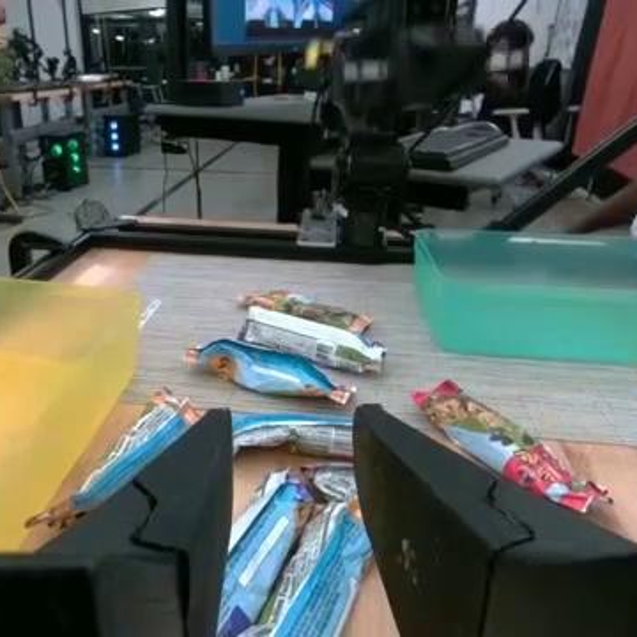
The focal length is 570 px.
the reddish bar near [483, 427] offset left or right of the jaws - Right: 15 cm
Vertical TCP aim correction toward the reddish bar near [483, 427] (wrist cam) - Down
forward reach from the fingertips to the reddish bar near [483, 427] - 23 cm
